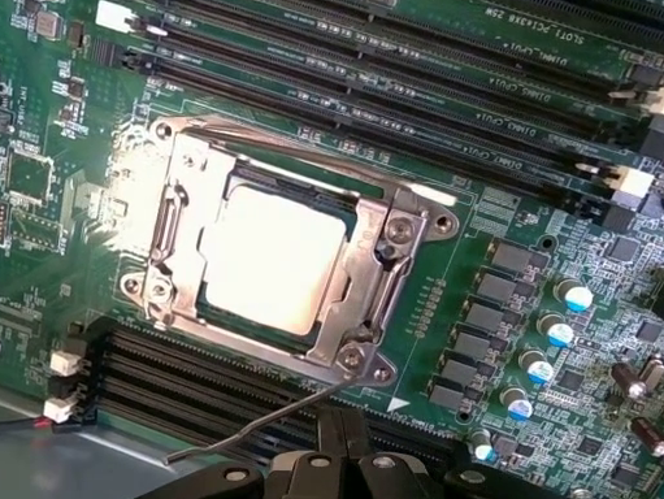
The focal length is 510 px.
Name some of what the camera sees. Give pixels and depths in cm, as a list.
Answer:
- cpu (274, 263): 16.3 cm

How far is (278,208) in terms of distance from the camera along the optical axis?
0.520 ft

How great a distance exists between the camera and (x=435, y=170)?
0.158 m

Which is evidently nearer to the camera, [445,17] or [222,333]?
[445,17]

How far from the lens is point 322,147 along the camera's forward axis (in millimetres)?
158

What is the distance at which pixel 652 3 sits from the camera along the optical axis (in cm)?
14.1

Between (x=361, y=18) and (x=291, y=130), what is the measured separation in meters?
0.037

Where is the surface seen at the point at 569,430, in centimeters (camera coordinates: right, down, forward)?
(8.1, 6.2, 17.7)

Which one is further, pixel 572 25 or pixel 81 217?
pixel 81 217

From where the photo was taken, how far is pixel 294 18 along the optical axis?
149 millimetres

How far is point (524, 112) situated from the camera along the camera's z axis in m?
0.150

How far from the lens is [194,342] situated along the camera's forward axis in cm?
18.2

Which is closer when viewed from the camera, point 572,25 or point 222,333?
point 572,25

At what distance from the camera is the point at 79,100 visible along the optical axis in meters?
0.163

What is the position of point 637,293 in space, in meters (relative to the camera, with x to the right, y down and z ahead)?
(0.094, 0.014, 0.162)

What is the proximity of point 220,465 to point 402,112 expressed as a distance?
0.107 meters

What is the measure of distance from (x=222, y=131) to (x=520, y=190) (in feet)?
0.299

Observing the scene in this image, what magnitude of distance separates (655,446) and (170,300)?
16.3cm
